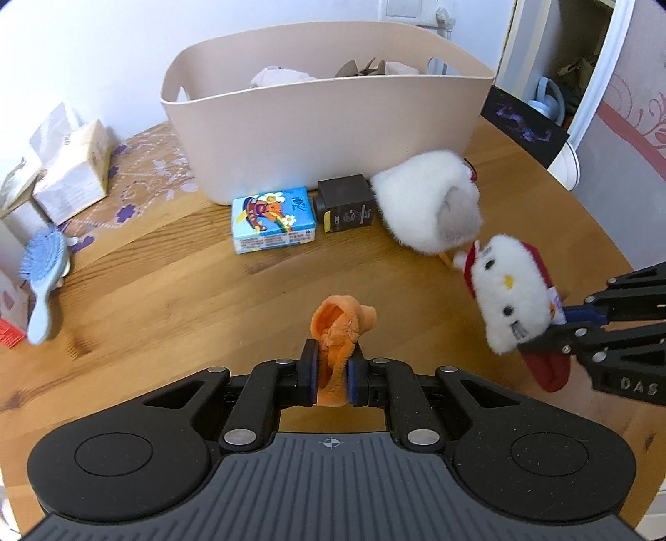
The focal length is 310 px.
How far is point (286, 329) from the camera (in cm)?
21.4
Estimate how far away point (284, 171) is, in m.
0.240
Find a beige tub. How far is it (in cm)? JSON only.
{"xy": [325, 125], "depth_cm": 20.7}
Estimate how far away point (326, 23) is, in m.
0.289
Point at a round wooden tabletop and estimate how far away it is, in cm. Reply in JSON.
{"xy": [175, 300], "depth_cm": 22.3}
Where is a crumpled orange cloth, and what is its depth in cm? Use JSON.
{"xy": [339, 333], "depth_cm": 12.7}
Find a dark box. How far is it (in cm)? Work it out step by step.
Location: (346, 204)
Edges: (316, 209), (373, 197)
Apparent span = sqrt((373 - 316)^2 + (209 - 197)^2) = 58 px
Real span ≈ 4.6 cm
Distance from the camera = focal length * real span / apparent span = 310 * 4.6 / 58 = 24.6 cm
